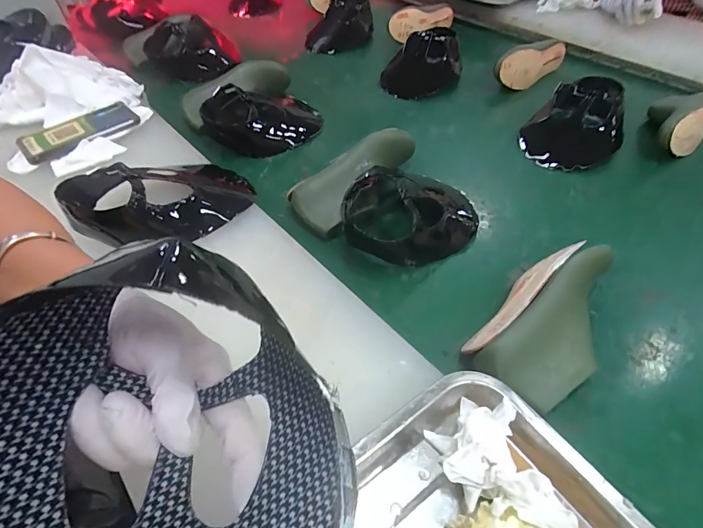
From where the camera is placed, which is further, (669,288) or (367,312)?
(669,288)

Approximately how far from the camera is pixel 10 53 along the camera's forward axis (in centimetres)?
73.7

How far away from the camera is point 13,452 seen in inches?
6.32

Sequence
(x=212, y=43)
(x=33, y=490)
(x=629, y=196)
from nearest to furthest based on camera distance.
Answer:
(x=33, y=490) → (x=629, y=196) → (x=212, y=43)

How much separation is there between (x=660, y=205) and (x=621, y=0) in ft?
1.71

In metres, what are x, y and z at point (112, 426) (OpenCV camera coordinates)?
(-0.109, 0.074, 0.181)

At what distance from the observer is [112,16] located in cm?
106.2

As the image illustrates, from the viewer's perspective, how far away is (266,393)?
0.21 meters

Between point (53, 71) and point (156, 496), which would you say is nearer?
point (156, 496)

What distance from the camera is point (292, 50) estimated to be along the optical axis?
4.025 ft

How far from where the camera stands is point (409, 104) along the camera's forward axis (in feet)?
2.55

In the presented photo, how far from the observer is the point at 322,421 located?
189 mm

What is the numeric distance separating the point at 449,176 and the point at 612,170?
24.1cm

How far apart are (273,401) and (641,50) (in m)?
0.98

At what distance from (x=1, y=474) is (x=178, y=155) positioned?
515 millimetres

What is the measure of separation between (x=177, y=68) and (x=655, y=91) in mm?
970

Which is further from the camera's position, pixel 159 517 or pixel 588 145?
pixel 588 145

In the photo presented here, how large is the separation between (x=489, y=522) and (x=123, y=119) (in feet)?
2.33

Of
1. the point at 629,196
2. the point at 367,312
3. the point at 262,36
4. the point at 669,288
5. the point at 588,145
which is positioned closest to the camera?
the point at 367,312

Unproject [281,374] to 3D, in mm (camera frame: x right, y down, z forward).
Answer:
(-37, 58, 207)

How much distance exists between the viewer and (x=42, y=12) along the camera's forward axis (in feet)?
2.70

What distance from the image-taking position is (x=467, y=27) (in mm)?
1002

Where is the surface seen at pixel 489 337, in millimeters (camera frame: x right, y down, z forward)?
(133, 71, 382)
